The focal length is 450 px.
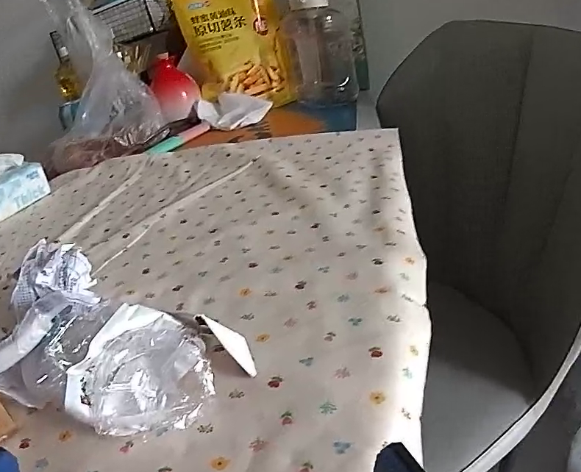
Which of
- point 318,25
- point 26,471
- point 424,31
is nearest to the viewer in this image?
point 26,471

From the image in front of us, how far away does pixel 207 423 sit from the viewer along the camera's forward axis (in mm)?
205

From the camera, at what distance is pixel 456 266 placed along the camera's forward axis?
761 mm

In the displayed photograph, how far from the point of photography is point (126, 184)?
1.848 feet

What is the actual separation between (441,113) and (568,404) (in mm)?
785

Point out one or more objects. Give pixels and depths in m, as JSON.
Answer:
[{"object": "grey chair", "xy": [517, 198], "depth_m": 0.636}, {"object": "tissue box", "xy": [3, 194], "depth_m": 0.548}, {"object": "yellow snack pack", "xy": [234, 32], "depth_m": 0.785}, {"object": "crumpled printed paper", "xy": [54, 279], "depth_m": 0.279}]

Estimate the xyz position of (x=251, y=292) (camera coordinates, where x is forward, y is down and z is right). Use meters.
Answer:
(0.300, 0.037, -0.026)

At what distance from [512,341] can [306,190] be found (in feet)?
1.407

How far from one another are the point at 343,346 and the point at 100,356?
5.12 inches

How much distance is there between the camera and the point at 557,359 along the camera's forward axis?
511mm

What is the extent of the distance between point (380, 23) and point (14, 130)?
108.8cm

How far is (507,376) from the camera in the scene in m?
0.570

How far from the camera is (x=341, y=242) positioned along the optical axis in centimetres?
34.6

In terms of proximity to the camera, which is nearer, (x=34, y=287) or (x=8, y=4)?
(x=34, y=287)

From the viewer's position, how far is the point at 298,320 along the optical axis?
10.56 inches

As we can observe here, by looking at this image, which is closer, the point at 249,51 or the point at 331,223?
the point at 331,223

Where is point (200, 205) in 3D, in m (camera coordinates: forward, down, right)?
(0.456, -0.032, -0.091)

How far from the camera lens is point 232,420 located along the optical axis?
0.670ft
